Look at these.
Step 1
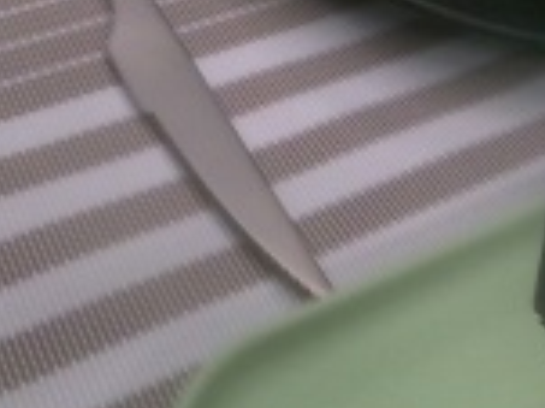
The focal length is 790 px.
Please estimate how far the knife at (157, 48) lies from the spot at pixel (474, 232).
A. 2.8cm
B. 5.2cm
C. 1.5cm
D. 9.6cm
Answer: D
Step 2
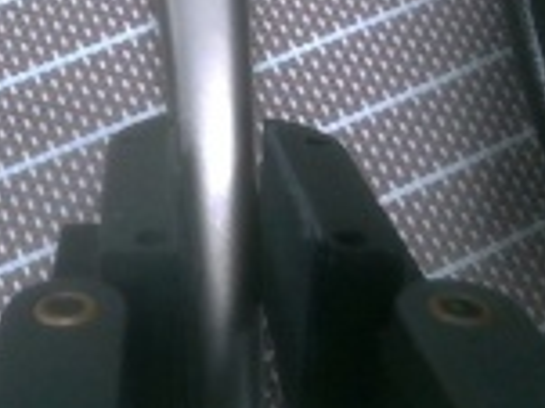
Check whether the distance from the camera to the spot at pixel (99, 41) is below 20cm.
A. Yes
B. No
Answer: A
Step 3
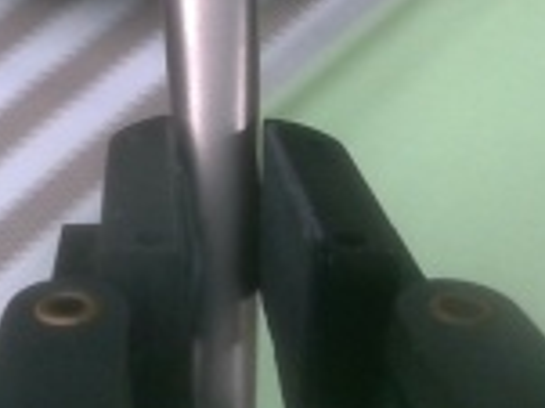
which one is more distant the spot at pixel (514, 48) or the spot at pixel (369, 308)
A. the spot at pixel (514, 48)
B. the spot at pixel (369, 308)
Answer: A
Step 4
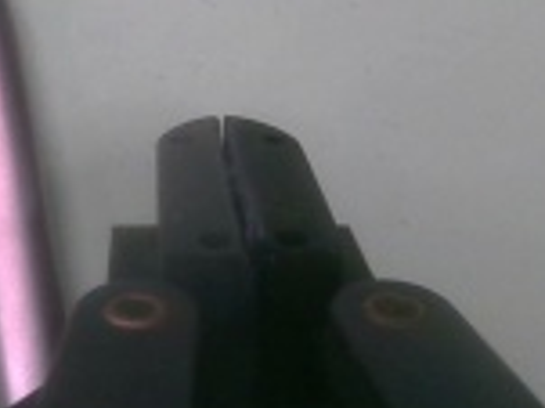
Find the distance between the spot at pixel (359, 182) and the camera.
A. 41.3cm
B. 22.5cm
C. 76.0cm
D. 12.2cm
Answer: D
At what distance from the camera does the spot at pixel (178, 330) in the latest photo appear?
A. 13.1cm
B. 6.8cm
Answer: B
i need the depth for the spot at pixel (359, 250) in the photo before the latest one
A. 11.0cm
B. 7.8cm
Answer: B
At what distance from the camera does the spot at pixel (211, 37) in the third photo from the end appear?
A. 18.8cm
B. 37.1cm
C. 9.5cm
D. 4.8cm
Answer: C
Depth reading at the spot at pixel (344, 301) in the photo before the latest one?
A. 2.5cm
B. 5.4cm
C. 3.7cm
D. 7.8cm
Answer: D
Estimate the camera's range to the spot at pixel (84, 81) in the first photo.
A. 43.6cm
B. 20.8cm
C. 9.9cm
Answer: B
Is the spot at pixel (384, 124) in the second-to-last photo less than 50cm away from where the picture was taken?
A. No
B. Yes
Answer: B
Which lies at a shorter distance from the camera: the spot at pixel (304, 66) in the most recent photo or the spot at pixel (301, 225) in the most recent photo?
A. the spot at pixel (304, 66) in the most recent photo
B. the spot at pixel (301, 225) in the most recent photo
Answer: B
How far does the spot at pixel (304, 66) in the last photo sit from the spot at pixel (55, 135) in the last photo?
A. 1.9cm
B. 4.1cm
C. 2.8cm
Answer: B
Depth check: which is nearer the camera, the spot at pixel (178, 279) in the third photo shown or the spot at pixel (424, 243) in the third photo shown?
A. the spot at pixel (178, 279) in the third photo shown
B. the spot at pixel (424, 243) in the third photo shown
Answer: A
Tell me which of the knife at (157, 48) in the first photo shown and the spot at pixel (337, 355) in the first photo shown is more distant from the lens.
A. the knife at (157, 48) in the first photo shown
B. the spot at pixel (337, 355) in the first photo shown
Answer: A
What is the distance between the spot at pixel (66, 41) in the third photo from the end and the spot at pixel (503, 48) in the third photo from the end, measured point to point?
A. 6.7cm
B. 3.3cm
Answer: A
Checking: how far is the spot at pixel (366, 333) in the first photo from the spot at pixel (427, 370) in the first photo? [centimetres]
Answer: 1.5cm
